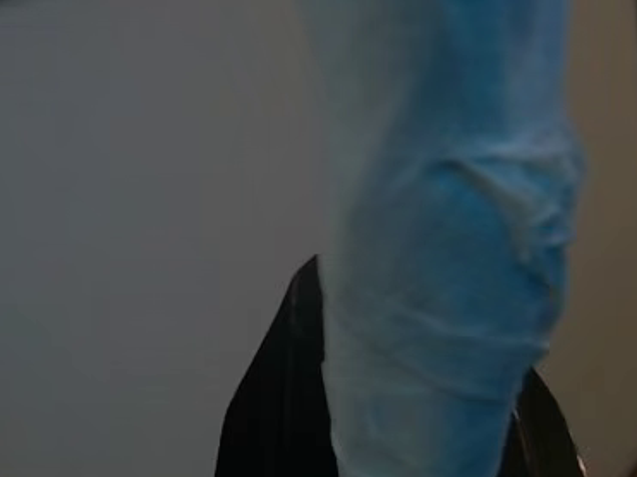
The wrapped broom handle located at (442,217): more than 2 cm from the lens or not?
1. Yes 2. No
1.
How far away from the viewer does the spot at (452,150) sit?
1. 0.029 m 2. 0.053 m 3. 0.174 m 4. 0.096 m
2.
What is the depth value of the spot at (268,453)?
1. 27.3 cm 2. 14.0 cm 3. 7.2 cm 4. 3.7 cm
3.
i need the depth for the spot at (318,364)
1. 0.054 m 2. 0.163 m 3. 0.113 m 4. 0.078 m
4.
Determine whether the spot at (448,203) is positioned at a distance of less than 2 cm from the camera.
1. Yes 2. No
2.
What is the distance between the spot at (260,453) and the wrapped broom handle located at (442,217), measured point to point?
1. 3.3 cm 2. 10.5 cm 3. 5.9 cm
1.
